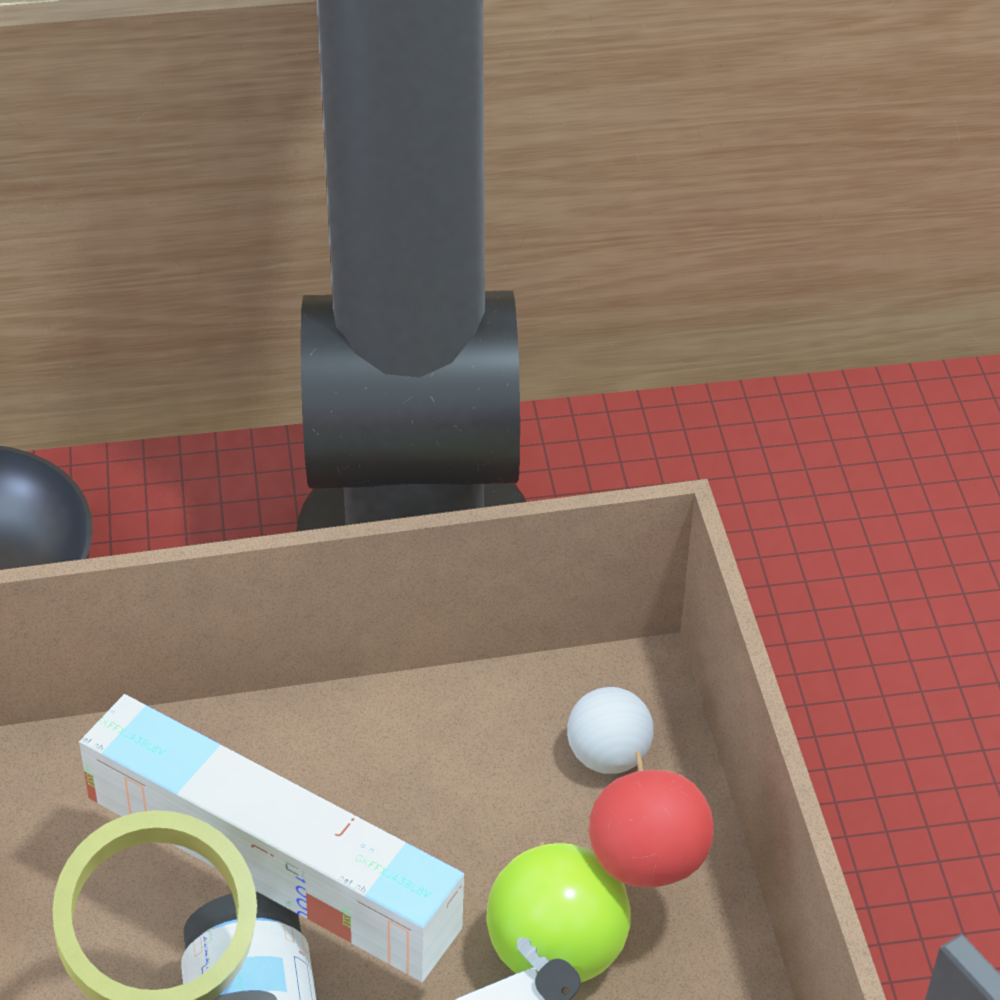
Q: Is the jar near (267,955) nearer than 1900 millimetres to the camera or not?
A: Yep.
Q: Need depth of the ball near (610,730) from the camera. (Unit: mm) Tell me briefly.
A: The ball near (610,730) sits about 1186 millimetres away.
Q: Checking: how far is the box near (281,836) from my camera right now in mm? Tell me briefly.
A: Depth: 1061 millimetres.
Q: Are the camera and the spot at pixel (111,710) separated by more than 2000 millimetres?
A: Nope.
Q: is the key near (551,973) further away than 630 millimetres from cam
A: Yep.
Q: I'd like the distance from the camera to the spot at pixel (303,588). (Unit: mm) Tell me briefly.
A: Depth: 1200 millimetres.
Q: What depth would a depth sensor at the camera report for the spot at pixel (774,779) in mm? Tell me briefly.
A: Around 1106 millimetres.
